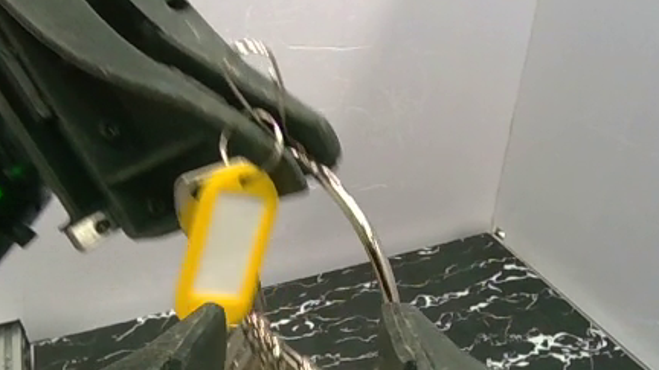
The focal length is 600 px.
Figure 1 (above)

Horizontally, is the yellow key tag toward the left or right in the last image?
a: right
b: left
b
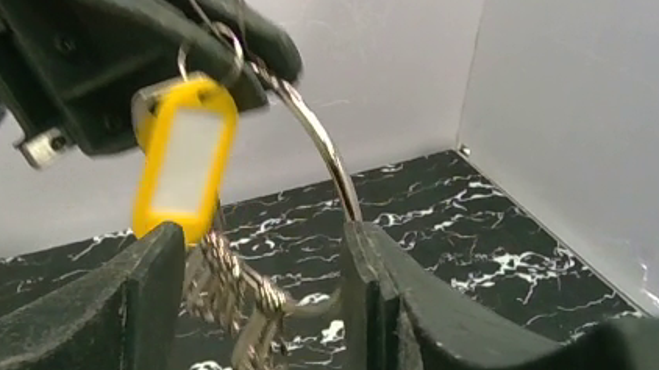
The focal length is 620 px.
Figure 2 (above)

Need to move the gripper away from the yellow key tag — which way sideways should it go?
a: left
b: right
b
